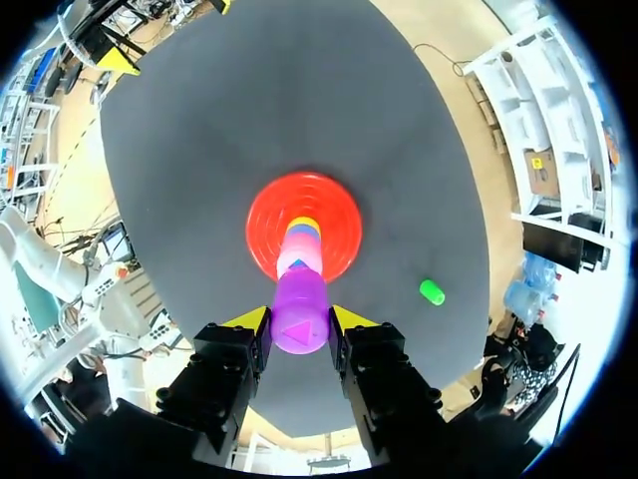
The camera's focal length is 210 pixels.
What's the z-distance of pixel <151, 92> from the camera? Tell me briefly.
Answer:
The camera sees pixel <151, 92> at a depth of 0.26 m.
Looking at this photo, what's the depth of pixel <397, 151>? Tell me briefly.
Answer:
Pixel <397, 151> lies at roughly 0.29 m from the camera.
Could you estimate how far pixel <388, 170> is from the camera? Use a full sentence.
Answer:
In this image, the depth of pixel <388, 170> is roughly 0.30 m.
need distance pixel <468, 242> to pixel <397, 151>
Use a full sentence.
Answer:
Pixel <397, 151> lies at a distance from pixel <468, 242> of about 0.23 m.
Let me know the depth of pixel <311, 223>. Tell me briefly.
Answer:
The image puts pixel <311, 223> at a depth of 0.27 m.
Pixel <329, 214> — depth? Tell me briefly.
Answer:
In camera coordinates, pixel <329, 214> has a depth of 0.29 m.
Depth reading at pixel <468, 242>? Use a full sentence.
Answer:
Relative to the camera, pixel <468, 242> sits at a depth of 0.32 m.
